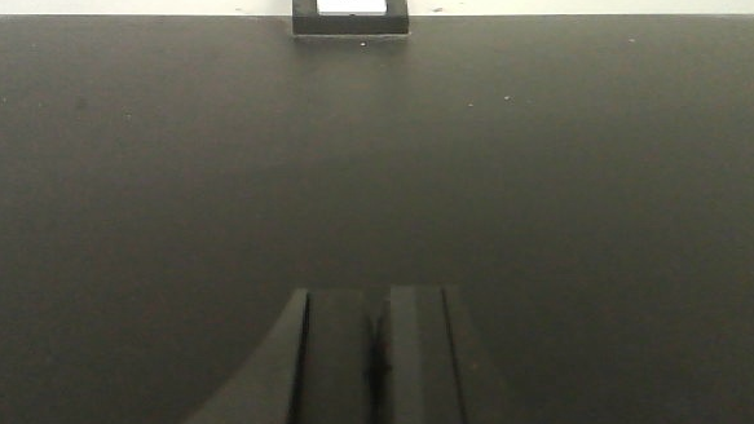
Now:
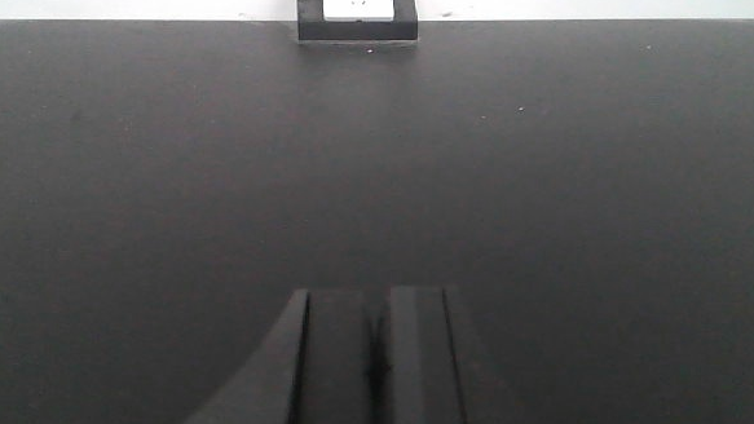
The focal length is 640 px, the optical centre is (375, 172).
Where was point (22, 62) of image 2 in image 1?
[26, 55]
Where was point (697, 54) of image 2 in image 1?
[679, 48]
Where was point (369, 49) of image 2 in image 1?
[362, 43]
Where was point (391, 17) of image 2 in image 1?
[383, 12]
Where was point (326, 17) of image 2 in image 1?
[320, 12]
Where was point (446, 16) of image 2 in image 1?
[437, 11]
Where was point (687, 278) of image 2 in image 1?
[659, 253]
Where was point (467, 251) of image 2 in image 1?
[453, 229]
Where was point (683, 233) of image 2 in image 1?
[657, 212]
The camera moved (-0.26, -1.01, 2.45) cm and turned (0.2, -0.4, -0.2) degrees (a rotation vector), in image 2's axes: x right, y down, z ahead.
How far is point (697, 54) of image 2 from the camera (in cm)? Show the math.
In image 1: (679, 48)
Lens distortion: small
Without the rotation = (679, 48) rotated by (-0.2, 0.4, 0.2) degrees = (685, 51)
Shift in x = 685 − 697 = -12 px
Pixels from centre = 685 − 375 = 310 px
Depth = (focal length × move right − pixels from centre × move ahead) ÷ shift = (640 × (-0.26) − 310 × 2.45) ÷ (-12) = (-166.4 − 759.5) ÷ (-12) = -925.9 ÷ (-12) = 77.2 cm
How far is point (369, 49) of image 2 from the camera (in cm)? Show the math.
In image 1: (362, 43)
Lens distortion: small
Without the rotation = (362, 43) rotated by (-0.2, 0.4, 0.2) degrees = (367, 45)
Shift in y = 45 − 49 = -4 px, too small to triangulate
Depth by eye ≈ 74.4 cm
